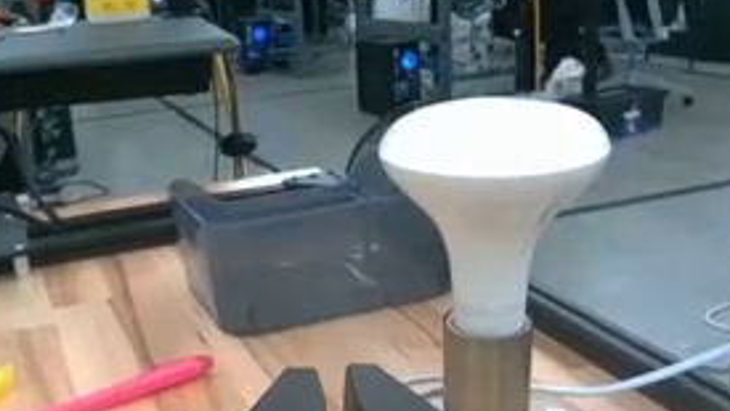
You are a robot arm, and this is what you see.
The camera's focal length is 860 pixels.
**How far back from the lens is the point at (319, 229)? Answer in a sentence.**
From the look of it, the point at (319, 229) is 0.569 m from the camera.

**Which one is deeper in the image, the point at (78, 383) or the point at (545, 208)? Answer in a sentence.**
Of the point at (545, 208) and the point at (78, 383), the one with the larger depth is the point at (78, 383).

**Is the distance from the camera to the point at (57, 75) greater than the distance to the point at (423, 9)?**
no

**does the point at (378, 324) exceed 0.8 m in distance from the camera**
no

